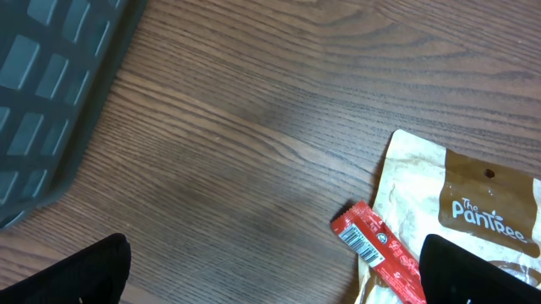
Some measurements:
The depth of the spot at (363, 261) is 21 cm.
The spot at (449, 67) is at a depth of 22 cm.
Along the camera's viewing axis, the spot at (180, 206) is 22 cm out.
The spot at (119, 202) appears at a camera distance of 22 cm.
